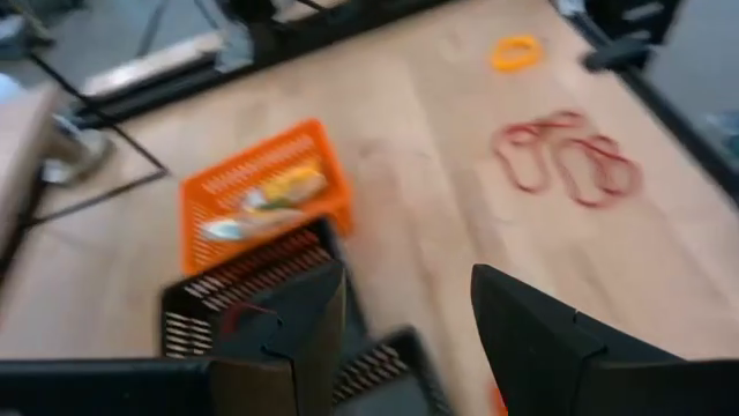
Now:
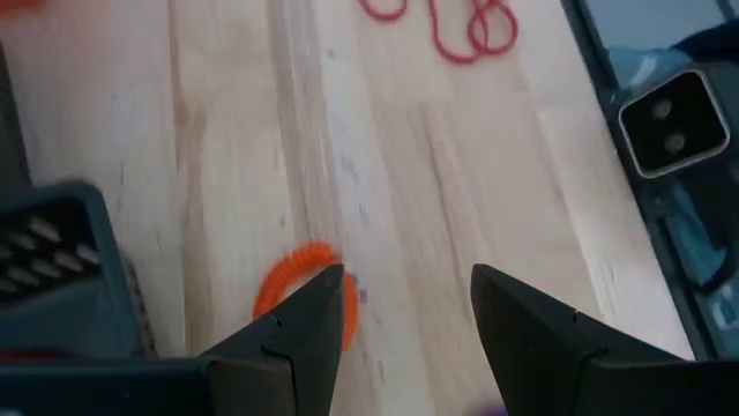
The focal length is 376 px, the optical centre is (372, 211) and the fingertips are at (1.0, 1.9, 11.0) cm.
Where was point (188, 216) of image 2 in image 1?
[440, 336]
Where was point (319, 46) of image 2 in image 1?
[494, 220]
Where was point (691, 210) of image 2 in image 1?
out of view
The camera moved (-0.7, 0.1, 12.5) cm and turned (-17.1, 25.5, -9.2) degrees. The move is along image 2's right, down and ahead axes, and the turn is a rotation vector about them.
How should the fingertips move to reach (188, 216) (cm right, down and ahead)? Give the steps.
In image 1: (440, 336)
Lens distortion: small
Corrected for the turn = (440, 336) rotated by (17.1, -25.5, 9.2) degrees = (258, 215)
Shift in x = 258 - 188 = 70 px
Pixels from centre = 258 - 372 = -114 px
Depth = (focal length * move right - pixels from centre * move ahead) / shift = (376 * (-0.7) - (-114) * 12.5) / 70 = (-263.2 - (-1425)) / 70 = 1161.8 / 70 = 16.6 cm
Right of the camera = (x - centre x) * depth / focal length = (188 - 372) * 16.6 / 376 = -8.1 cm
Down from the camera = (y - centre y) * depth / focal length = (216 - 211) * 16.6 / 376 = 0.2 cm
From the fingertips = (right, down, depth) - fingertips = (-8.1, 0.2, 16.6) - (1.0, 1.9, 11.0) = (-9.1, -1.7, 5.6) cm
Is that point where the fingertips would close? no
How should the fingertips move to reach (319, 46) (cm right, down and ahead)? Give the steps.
In image 1: (494, 220)
Lens distortion: small
Corrected for the turn = (494, 220) rotated by (17.1, -25.5, 9.2) degrees = (329, 112)
Shift in y = 112 - 46 = 66 px
Pixels from centre = 112 - 211 = -99 px
Depth = (focal length * move down - pixels from centre * move ahead) / shift = (376 * 0.1 - (-99) * 12.5) / 66 = (37.6 - (-1237.5)) / 66 = 1275.1 / 66 = 19.3 cm
Right of the camera = (x - centre x) * depth / focal length = (319 - 372) * 19.3 / 376 = -2.7 cm
Down from the camera = (y - centre y) * depth / focal length = (46 - 211) * 19.3 / 376 = -8.5 cm
From the fingertips = (right, down, depth) - fingertips = (-2.7, -8.5, 19.3) - (1.0, 1.9, 11.0) = (-3.7, -10.4, 8.3) cm
Is that point where the fingertips would close? no
